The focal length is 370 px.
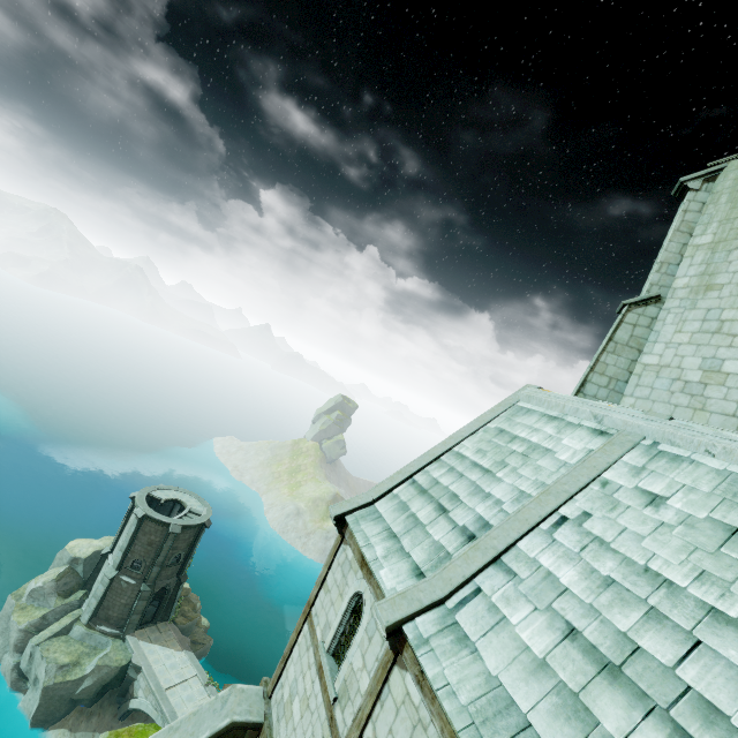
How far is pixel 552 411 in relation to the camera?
1060cm

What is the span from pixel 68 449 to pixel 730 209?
9754cm

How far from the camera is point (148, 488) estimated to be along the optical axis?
35.3m

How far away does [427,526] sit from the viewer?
8.89 meters

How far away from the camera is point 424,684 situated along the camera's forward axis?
19.5 ft

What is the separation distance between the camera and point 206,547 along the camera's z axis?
6350cm

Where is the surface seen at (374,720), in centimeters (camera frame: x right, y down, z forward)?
(10, 652, 686)

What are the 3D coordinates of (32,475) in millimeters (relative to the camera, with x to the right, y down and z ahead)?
(-60065, 19060, 65938)

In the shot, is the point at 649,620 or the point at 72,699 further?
the point at 72,699

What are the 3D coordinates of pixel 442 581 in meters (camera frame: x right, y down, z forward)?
(1.43, 4.16, 7.22)

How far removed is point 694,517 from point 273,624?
63037mm

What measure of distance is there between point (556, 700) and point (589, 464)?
4654mm

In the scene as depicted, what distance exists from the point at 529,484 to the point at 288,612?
60.8m

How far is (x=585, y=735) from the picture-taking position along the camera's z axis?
4.55 meters

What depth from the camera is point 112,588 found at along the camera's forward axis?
31.5m

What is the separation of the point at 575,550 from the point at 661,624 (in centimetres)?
157

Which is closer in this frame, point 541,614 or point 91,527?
point 541,614

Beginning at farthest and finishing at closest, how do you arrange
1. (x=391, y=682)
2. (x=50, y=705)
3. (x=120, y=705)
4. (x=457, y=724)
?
1. (x=120, y=705)
2. (x=50, y=705)
3. (x=391, y=682)
4. (x=457, y=724)

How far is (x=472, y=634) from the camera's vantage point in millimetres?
6203

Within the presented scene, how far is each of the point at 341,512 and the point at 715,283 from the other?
39.8 ft

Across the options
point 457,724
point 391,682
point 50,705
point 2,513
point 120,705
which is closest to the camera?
point 457,724

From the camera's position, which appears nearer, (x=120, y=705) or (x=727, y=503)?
(x=727, y=503)

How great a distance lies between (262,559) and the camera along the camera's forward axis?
211 feet
